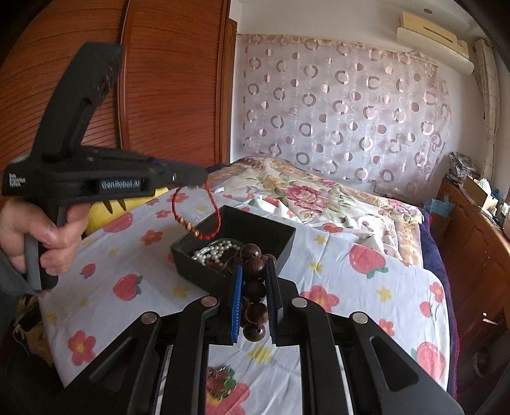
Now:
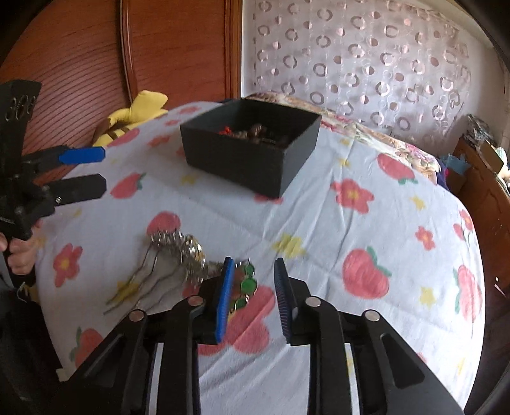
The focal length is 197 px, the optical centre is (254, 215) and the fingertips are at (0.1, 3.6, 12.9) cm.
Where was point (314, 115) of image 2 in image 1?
[292, 226]
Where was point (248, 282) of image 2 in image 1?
[230, 381]
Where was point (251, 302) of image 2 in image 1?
[232, 394]
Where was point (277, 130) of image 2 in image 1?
[261, 242]
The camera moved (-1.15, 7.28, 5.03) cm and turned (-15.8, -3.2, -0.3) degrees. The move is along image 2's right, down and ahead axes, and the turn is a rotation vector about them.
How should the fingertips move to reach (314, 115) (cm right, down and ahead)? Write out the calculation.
Same point in image 1: (292, 226)
Lens distortion: too large to triangulate
Estimated depth ≈ 22.2 cm
Right of the camera ≈ 7.7 cm
Down from the camera ≈ -12.9 cm
From the fingertips = (right, down, depth) - fingertips = (7.7, -12.9, 22.2) - (0.1, 3.6, 12.9) = (7.6, -16.5, 9.3) cm
Between the fingers? no
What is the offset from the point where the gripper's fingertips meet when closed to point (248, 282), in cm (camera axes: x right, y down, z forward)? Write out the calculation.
Same point in image 1: (230, 381)
Lens distortion: too large to triangulate
Estimated depth ≈ 12.1 cm
Right of the camera ≈ -0.4 cm
Down from the camera ≈ 4.3 cm
From the fingertips = (right, down, depth) - fingertips = (-0.4, 4.3, 12.1) - (0.1, 3.6, 12.9) = (-0.5, 0.7, -0.8) cm
Between the fingers? yes
